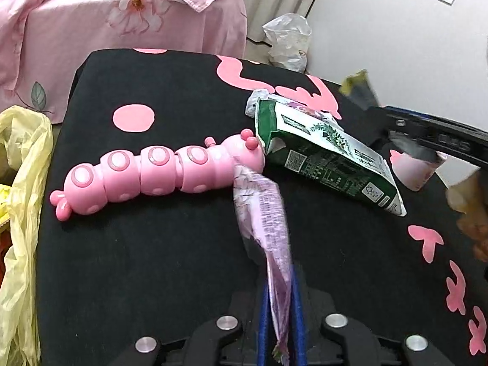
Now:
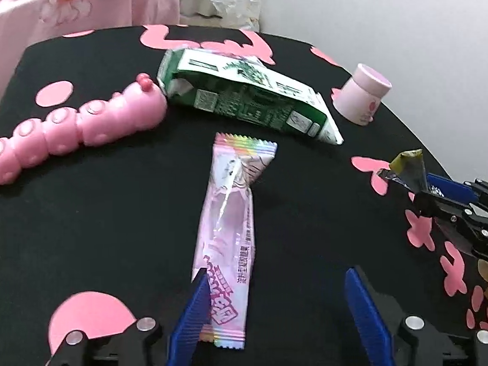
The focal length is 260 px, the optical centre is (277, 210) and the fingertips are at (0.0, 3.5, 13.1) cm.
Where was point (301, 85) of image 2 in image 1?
[372, 152]
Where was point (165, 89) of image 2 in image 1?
[265, 149]
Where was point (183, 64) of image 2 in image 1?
[279, 122]
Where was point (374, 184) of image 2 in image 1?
[424, 252]
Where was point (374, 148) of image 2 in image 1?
[427, 217]
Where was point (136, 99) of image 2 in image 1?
[239, 155]
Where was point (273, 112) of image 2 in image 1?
[352, 180]
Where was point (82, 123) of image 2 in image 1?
[182, 169]
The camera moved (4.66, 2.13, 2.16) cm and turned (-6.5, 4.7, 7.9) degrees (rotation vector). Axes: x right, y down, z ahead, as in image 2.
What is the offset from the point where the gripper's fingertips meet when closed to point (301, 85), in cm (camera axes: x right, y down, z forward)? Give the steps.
Match in image 1: (372, 152)
Lens distortion: too large to triangulate
Estimated depth ≈ 23.6 cm
Right of the camera ≈ 2.3 cm
Down from the camera ≈ -12.4 cm
Offset = (right, down, depth) - fingertips = (2.3, -12.4, 23.6) - (0.0, 3.5, 13.1) = (2.3, -15.9, 10.5) cm
Is that point where the fingertips would close? no
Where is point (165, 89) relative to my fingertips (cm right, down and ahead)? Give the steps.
Match in image 1: (265, 149)
Lens distortion: too large to triangulate
Estimated depth ≈ 16.1 cm
Right of the camera ≈ -8.1 cm
Down from the camera ≈ -8.8 cm
Offset = (right, down, depth) - fingertips = (-8.1, -8.8, 16.1) - (0.0, 3.5, 13.1) = (-8.1, -12.3, 3.0) cm
Is that point where the fingertips would close? no
